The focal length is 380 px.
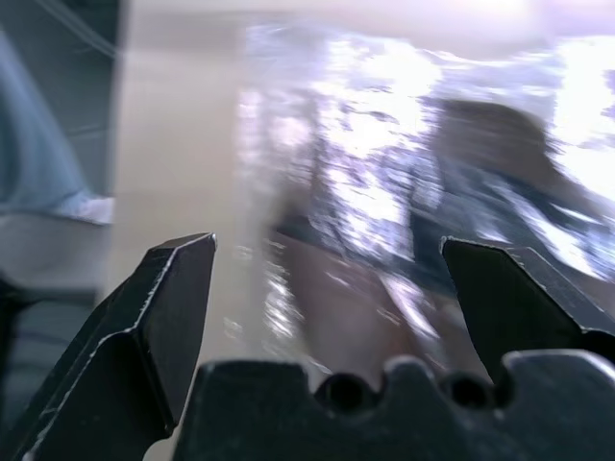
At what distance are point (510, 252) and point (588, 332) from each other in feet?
0.07

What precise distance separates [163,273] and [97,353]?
0.02 m

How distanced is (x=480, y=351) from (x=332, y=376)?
0.04 meters

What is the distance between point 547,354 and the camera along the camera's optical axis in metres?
0.05

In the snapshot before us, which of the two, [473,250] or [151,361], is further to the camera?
[473,250]

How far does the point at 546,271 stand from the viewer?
0.228 ft

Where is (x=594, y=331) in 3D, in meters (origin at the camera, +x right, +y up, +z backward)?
(0.044, -0.016, -0.057)

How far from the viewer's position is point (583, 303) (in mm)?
62

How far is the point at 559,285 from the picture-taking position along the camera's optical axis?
0.07m

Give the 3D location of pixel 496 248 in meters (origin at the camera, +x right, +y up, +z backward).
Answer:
(0.040, -0.004, -0.078)

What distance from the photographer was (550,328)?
6.3 cm

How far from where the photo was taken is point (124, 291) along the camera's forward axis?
65mm

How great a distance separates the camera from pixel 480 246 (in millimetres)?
83

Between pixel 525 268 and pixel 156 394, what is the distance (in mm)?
69

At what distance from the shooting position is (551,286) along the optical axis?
6.5 centimetres

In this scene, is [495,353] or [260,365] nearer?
[260,365]

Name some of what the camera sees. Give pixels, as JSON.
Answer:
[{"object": "clear plastic bag", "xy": [337, 107]}, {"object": "cap", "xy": [480, 183]}]

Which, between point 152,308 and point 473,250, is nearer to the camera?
point 152,308
